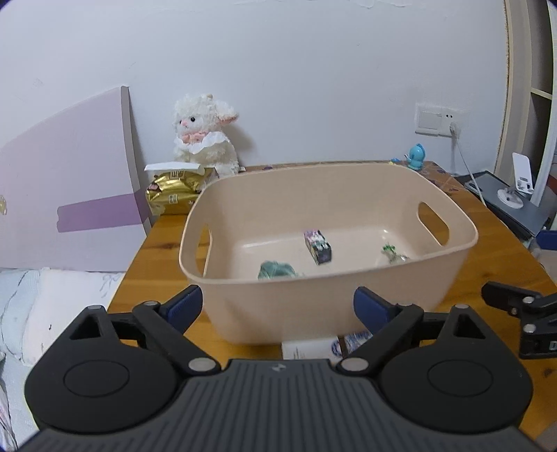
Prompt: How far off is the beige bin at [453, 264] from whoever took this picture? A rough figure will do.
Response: 204 mm

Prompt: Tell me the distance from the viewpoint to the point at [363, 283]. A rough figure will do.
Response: 193 mm

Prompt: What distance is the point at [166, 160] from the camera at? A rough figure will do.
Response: 672 mm

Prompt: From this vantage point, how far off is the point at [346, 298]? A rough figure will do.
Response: 204 mm

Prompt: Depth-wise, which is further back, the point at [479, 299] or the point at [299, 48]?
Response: the point at [299, 48]

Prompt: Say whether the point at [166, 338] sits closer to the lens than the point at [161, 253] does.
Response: yes

